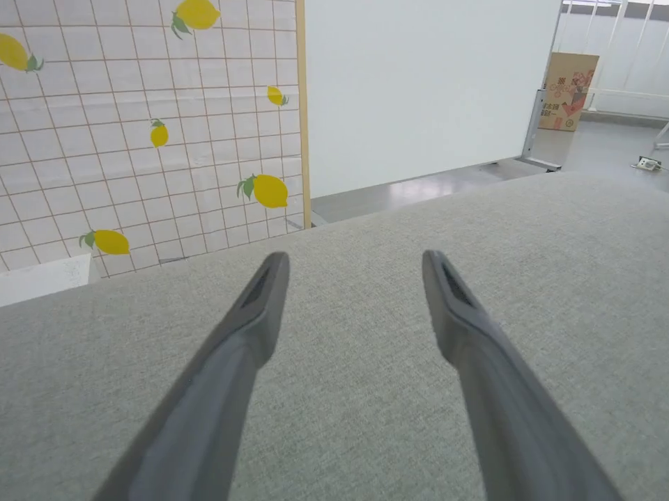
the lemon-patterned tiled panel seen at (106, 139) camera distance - 0.596 meters
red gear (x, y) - not found
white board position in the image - (426, 91)
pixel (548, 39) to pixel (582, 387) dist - 1.570 meters
